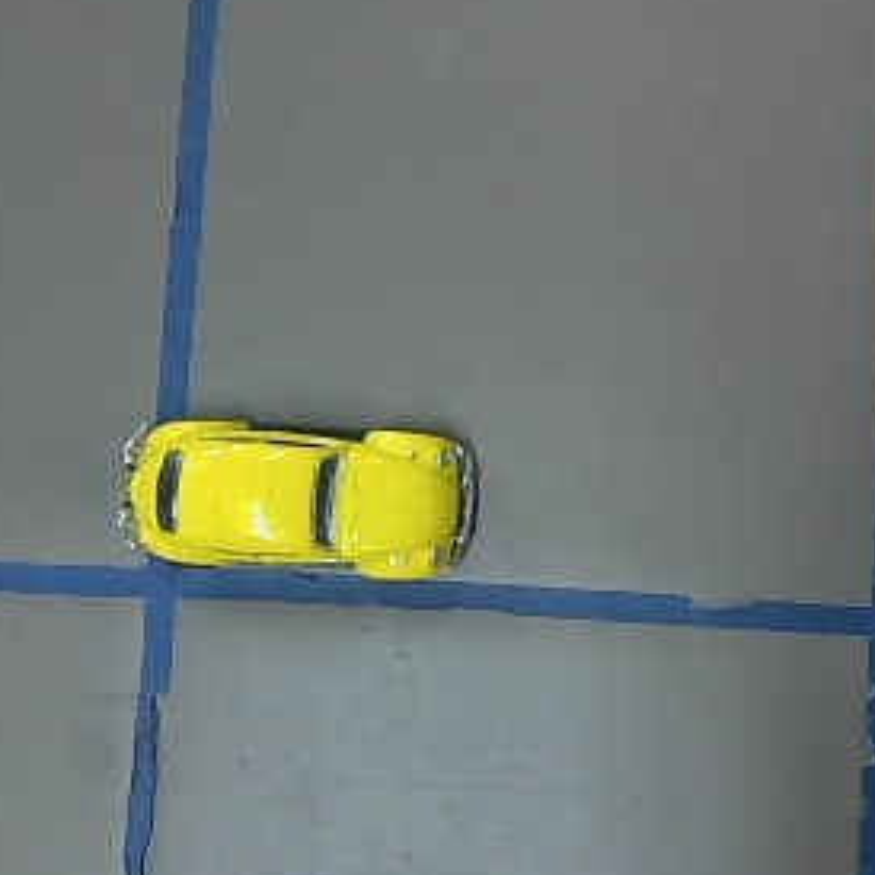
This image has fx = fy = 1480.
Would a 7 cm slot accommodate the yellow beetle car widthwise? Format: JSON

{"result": true}

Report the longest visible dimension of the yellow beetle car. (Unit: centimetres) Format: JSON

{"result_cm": 11.2}

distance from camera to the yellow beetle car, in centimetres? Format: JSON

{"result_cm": 45.9}

